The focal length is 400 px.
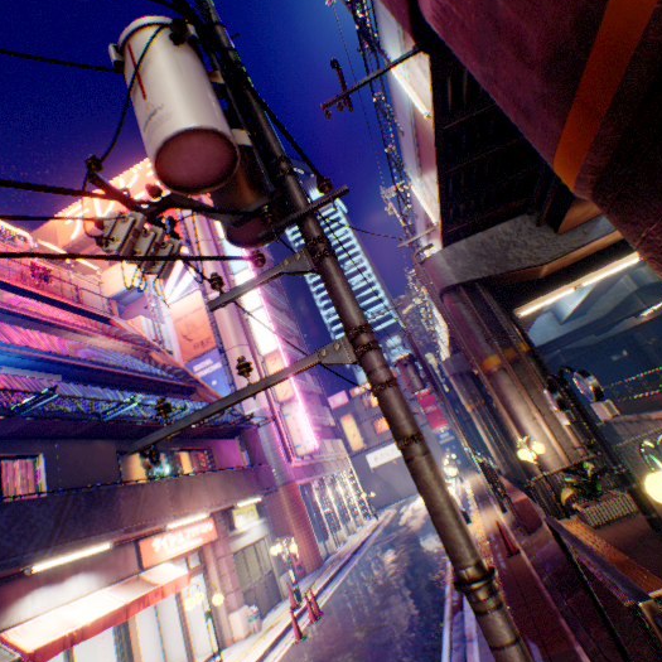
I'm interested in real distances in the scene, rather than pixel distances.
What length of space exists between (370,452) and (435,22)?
46175 millimetres

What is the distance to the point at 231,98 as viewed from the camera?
4172mm

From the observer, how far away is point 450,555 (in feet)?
9.16

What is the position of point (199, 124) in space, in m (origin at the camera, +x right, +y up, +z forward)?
(-1.10, 1.73, 3.21)

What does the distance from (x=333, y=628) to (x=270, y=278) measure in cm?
1265

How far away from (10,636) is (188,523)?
650 centimetres

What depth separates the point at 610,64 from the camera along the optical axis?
2.65 metres

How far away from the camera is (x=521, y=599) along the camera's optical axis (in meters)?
8.59

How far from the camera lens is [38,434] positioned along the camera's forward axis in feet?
34.9

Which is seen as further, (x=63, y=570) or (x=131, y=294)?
(x=131, y=294)

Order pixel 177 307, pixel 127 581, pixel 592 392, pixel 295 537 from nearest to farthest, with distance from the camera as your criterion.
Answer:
pixel 592 392, pixel 127 581, pixel 295 537, pixel 177 307

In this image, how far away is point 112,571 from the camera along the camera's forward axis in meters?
11.0

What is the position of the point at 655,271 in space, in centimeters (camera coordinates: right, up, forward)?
(274, 52, 352)

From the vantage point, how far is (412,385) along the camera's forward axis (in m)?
18.4

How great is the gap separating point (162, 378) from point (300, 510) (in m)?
11.1

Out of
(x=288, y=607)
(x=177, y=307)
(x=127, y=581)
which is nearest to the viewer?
(x=127, y=581)

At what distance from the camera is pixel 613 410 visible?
22.9 feet

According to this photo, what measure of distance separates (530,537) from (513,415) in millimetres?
3741

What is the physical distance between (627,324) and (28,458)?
215ft

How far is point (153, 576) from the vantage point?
11.8 m

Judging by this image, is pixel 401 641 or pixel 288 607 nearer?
pixel 401 641

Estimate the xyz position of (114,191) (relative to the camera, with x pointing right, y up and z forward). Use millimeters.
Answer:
(-2254, 1457, 3995)
